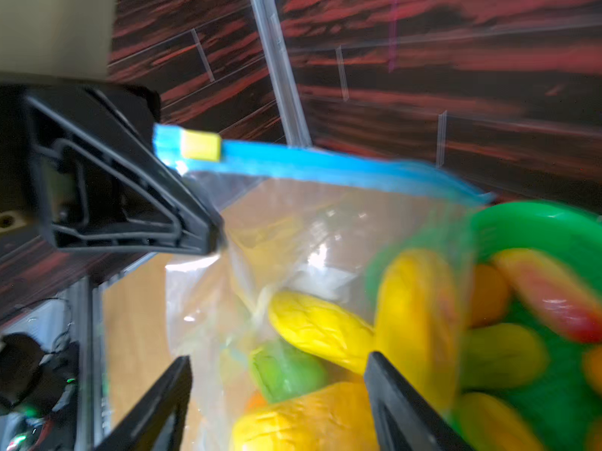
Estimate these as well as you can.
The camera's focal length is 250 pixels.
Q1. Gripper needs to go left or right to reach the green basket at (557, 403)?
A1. right

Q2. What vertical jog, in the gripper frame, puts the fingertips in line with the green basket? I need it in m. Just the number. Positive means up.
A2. -0.179

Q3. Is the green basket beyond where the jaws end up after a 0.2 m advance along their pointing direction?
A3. No.

